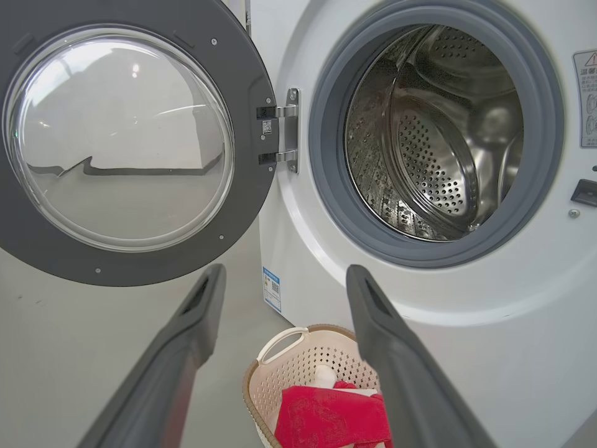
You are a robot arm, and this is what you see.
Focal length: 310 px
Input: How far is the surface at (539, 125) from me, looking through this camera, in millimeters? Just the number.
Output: 299
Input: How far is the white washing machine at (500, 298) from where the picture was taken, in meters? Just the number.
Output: 0.374
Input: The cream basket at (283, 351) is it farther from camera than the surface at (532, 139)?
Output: Yep.
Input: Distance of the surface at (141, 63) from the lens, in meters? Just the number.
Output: 0.356
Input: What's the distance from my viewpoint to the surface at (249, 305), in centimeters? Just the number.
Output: 80.1
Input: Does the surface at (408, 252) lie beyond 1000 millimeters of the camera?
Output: Nope.
